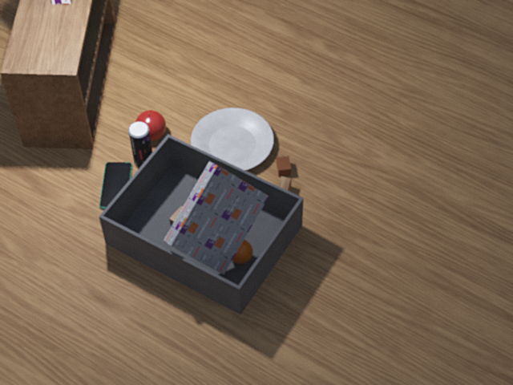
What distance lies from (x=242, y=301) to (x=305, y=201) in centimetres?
36.4

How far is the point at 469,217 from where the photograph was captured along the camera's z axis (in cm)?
253.9

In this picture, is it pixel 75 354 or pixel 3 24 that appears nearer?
pixel 75 354

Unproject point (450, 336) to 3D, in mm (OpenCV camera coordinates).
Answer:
(456, 339, 2339)

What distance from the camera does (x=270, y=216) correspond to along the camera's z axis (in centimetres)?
254.4

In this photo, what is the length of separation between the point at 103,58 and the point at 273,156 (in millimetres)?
601

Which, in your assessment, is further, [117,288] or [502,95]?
[502,95]

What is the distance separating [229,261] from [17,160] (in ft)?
2.265

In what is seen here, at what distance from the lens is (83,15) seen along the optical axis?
2574mm

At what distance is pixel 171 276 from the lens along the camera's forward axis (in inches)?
95.81

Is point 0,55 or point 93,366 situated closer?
point 93,366

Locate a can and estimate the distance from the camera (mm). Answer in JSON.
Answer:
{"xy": [140, 142], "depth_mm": 2555}

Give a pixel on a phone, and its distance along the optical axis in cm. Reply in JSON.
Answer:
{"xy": [114, 180], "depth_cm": 261.2}

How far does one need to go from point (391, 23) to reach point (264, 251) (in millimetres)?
965

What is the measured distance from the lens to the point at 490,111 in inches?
108.19

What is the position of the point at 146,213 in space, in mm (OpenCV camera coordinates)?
(-283, 55, 2554)

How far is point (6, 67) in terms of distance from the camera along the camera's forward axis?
2468mm

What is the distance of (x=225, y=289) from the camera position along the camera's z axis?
91.40 inches

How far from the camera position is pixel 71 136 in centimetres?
264.7
